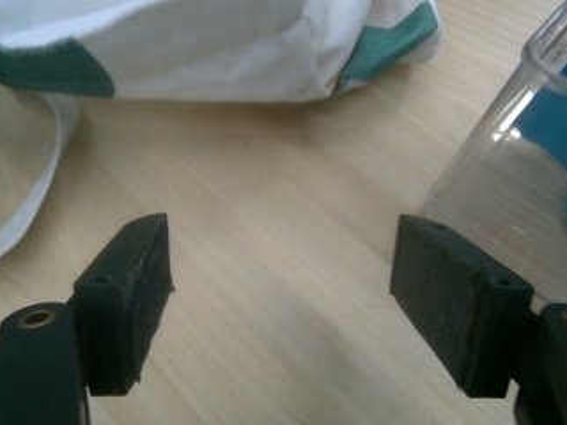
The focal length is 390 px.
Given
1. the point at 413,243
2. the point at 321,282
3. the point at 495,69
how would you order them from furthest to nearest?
the point at 495,69 → the point at 321,282 → the point at 413,243

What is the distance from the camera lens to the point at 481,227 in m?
0.169

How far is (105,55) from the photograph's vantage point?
0.122 metres

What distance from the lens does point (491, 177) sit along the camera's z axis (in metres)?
0.182

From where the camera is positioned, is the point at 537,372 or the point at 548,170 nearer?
the point at 537,372

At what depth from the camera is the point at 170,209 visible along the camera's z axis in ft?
0.532

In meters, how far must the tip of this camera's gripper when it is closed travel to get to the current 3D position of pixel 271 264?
0.044

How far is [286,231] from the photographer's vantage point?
0.161m

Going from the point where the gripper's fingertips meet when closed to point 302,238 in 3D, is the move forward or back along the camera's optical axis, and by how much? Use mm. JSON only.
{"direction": "forward", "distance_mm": 48}

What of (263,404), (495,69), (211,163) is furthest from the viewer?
(495,69)

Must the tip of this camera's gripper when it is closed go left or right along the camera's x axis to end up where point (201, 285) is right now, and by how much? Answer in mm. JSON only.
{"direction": "left", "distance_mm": 30}

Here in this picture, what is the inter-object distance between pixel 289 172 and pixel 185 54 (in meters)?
0.070

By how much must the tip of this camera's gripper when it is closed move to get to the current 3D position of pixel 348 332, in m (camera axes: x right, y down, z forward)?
(0.026, 0.037, 0.031)

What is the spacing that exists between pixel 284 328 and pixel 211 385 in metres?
0.032

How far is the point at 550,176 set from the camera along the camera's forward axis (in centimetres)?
18.5

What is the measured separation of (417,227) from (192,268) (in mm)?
90

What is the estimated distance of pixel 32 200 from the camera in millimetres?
153

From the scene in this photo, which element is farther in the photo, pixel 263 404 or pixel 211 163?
pixel 211 163

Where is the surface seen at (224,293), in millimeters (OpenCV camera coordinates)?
(-23, 31, 146)

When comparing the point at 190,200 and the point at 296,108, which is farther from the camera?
the point at 296,108

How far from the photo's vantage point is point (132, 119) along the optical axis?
0.607 feet

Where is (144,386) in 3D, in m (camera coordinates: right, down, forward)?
(-0.048, 0.060, 0.128)

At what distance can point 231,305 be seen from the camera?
0.473 ft

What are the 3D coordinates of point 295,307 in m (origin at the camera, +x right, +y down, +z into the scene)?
(0.004, 0.036, 0.146)

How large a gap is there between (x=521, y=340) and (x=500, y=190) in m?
0.124

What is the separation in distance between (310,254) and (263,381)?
0.169 feet
